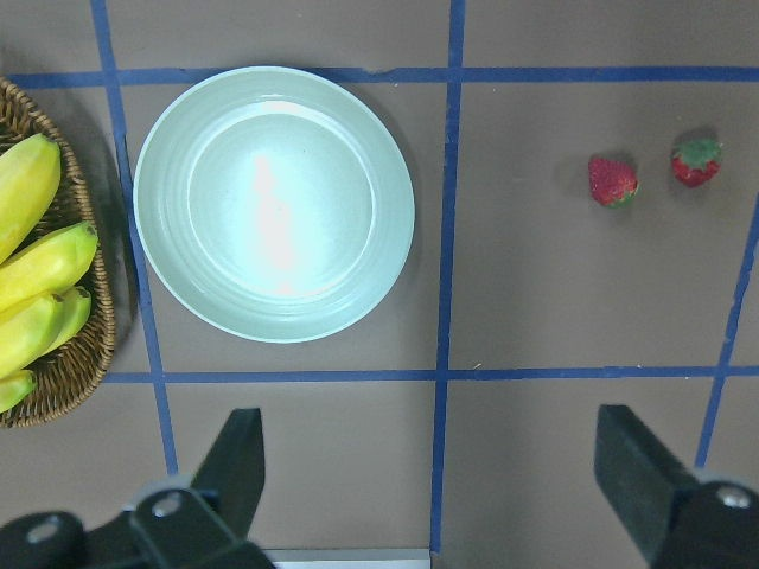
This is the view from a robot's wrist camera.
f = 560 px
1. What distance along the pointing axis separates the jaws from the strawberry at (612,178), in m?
~0.250 meters
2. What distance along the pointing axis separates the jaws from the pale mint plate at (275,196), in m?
~0.260 meters
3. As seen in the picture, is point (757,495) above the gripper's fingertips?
No
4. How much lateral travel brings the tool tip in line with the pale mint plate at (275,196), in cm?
Left 10.0 centimeters
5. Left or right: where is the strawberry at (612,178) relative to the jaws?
Right
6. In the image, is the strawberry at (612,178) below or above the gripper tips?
Above
